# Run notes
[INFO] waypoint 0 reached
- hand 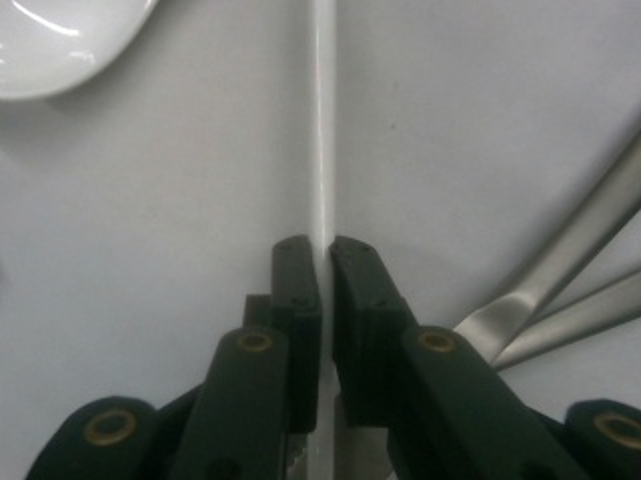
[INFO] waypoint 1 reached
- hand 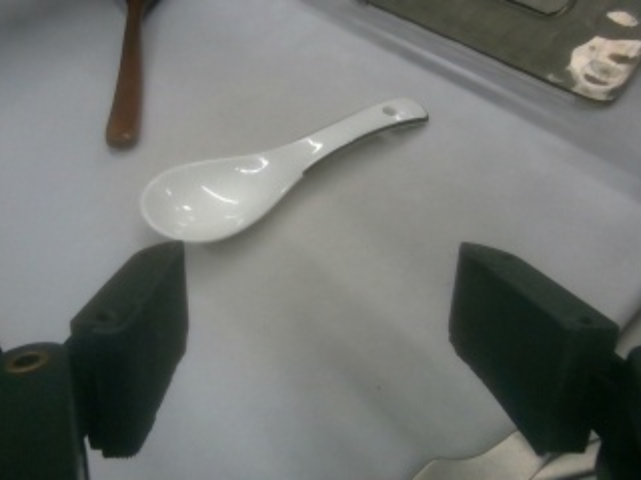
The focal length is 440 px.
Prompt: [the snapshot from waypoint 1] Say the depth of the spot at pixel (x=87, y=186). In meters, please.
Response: 0.203

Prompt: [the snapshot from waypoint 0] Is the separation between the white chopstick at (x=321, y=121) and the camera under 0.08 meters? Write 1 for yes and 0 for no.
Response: 0

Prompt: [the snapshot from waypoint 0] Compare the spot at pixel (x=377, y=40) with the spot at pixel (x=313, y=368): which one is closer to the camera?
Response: spot at pixel (x=313, y=368)

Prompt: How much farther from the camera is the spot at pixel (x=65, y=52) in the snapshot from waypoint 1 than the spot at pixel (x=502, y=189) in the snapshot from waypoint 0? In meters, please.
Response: 0.127

